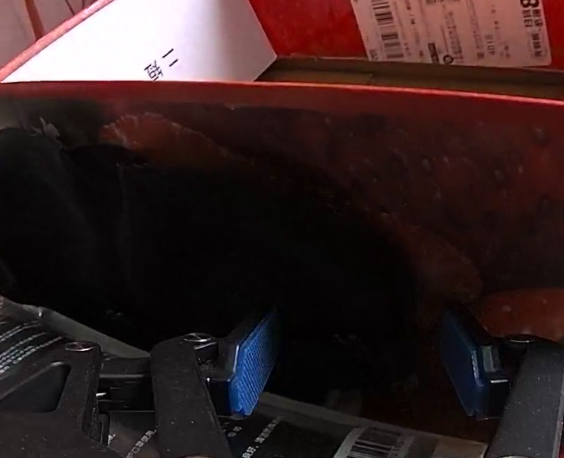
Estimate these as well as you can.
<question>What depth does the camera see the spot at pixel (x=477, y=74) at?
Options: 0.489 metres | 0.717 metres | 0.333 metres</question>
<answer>0.333 metres</answer>
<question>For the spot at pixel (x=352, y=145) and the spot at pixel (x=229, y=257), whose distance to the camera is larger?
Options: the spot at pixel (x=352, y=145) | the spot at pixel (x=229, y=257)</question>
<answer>the spot at pixel (x=229, y=257)</answer>
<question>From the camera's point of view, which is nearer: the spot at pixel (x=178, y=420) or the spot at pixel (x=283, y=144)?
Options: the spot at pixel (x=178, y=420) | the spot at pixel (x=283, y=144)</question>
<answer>the spot at pixel (x=178, y=420)</answer>
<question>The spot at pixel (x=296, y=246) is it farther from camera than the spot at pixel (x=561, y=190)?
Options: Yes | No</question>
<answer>Yes</answer>
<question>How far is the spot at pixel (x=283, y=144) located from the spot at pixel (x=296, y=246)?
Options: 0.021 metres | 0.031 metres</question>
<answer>0.031 metres</answer>
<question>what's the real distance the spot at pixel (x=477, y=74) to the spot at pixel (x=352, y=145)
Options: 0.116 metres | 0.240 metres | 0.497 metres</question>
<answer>0.240 metres</answer>
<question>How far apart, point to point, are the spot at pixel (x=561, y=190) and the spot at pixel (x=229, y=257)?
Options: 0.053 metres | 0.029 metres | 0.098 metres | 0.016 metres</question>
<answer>0.098 metres</answer>
